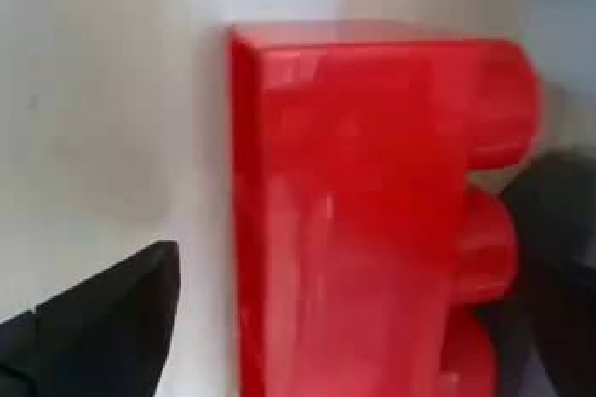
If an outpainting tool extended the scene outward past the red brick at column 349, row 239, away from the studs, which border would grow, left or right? Left
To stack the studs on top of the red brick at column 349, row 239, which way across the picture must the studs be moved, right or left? Left
